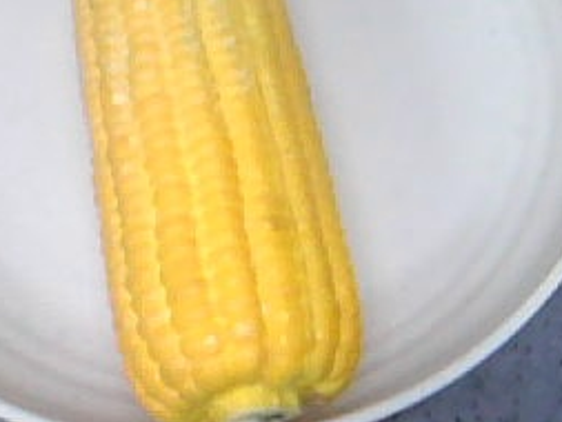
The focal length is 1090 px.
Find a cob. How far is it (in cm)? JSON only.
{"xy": [232, 287], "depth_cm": 20.1}
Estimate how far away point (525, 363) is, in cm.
25.0
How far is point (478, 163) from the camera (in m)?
0.265
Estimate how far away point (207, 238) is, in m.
0.205
